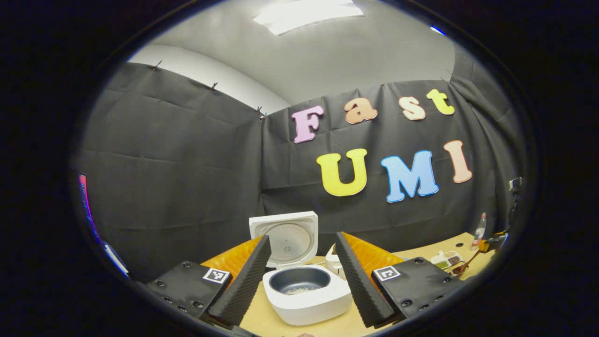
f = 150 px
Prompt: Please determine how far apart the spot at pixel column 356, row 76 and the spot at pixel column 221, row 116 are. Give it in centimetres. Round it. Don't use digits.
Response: two hundred forty centimetres

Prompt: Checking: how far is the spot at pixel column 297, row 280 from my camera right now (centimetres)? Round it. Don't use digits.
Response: forty-five centimetres

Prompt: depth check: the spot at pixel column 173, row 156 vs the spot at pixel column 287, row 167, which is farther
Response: the spot at pixel column 287, row 167

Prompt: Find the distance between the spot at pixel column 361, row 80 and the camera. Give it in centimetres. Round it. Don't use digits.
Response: two hundred ten centimetres

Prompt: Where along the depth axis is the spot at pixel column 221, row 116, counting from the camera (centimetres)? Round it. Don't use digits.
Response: one hundred two centimetres

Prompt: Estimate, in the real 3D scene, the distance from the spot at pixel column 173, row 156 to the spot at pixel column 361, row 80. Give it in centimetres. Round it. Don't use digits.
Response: two hundred ninety-six centimetres

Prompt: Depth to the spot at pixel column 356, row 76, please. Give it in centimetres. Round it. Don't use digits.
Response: two hundred three centimetres

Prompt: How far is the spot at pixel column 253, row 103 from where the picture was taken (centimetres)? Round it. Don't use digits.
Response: two hundred twenty centimetres

